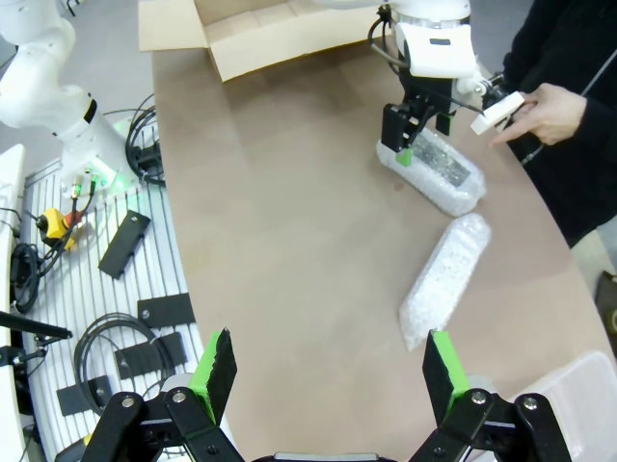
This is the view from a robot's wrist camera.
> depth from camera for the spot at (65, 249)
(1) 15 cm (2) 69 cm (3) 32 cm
(2) 69 cm
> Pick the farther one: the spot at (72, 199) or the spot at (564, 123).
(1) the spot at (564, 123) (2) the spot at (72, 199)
(2) the spot at (72, 199)
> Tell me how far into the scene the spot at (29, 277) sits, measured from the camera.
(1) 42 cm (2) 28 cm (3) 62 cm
(3) 62 cm
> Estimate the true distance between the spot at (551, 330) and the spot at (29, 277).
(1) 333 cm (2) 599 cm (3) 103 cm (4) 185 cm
(3) 103 cm
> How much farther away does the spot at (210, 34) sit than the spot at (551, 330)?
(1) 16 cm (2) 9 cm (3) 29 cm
(3) 29 cm
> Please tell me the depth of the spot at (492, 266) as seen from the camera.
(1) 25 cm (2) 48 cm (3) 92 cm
(2) 48 cm
